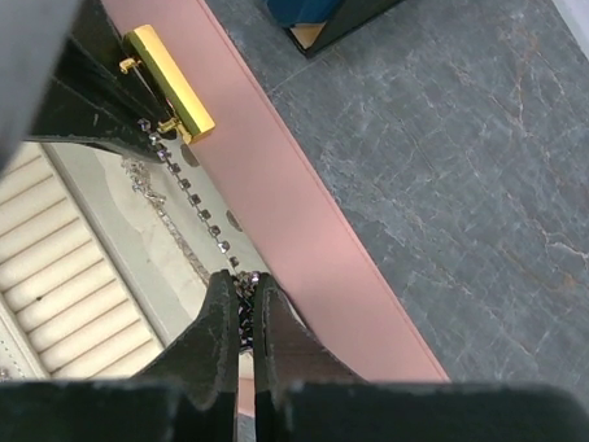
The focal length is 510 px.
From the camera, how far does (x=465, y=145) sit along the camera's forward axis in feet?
1.413

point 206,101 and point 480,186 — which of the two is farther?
point 480,186

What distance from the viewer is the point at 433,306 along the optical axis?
0.408 metres

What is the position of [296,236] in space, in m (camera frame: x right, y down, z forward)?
(0.000, 0.004, 0.141)

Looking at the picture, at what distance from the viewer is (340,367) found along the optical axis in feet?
0.268

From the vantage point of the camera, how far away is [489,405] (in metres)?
0.035

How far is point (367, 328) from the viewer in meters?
0.145

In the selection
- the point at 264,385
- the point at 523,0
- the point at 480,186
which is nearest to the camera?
the point at 264,385

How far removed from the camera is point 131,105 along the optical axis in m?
0.136

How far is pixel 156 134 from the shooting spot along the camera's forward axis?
149 millimetres

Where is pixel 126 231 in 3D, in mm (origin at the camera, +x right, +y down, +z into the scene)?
(-95, 6, 280)

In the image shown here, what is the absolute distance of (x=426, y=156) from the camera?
42.1 cm

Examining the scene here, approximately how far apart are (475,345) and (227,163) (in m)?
0.338

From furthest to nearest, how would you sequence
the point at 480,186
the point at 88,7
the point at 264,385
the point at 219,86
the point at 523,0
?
the point at 523,0, the point at 480,186, the point at 219,86, the point at 88,7, the point at 264,385

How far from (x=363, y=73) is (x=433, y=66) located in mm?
63

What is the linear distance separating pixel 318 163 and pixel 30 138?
304 millimetres

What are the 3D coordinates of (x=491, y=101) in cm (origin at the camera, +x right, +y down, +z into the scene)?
(16.7, -10.2, 44.2)

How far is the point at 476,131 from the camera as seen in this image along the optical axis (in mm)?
435

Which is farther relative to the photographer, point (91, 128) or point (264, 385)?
point (91, 128)

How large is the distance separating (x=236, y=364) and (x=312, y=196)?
70 mm

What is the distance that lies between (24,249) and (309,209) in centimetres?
20.5

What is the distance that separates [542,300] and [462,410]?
1.466ft
